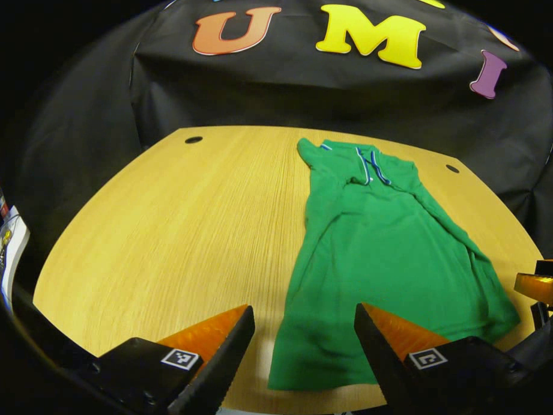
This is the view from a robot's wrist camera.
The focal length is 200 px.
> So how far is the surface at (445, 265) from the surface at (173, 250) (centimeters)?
~37.5 cm
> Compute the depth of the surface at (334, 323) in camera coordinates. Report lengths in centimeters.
~15.1 cm
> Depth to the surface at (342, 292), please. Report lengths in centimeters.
~17.7 cm
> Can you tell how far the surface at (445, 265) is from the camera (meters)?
~0.181 m
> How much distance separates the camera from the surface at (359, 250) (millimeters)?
~217 mm
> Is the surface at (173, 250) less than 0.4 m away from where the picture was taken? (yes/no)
yes
